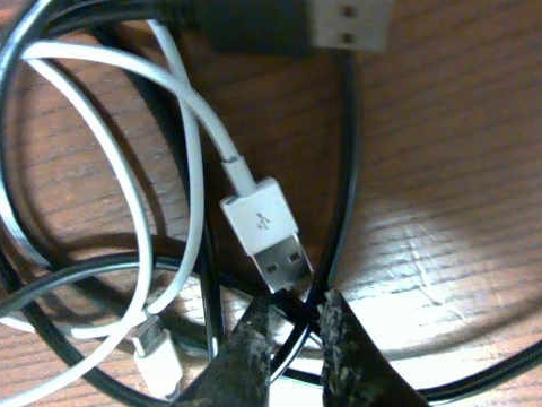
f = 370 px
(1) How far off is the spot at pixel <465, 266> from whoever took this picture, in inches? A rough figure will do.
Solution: That's 4in.
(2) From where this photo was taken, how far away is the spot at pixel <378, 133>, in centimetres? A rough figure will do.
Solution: I'd estimate 8cm.
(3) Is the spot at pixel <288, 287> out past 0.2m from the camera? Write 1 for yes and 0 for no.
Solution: 0
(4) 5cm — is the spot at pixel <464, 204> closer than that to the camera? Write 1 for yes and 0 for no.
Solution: 0
